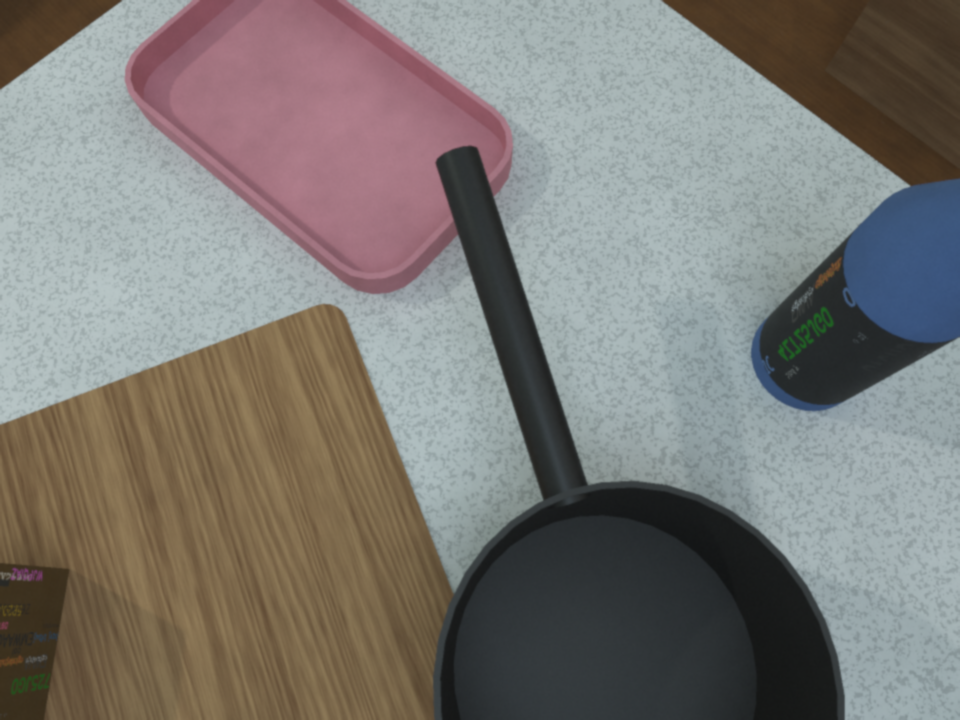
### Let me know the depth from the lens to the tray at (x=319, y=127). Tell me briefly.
Around 0.509 meters.

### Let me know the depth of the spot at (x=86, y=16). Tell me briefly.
Close to 1.400 meters.

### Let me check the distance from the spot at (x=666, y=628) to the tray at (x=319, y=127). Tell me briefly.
0.373 meters

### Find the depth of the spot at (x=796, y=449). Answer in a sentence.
It's about 0.447 meters away.

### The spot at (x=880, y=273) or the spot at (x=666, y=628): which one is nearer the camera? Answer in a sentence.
It's the spot at (x=880, y=273).

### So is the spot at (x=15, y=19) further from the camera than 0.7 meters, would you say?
yes

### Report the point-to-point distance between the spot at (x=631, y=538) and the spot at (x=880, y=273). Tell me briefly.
About 0.190 meters.

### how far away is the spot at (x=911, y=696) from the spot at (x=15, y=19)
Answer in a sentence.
I'd say 1.658 meters.

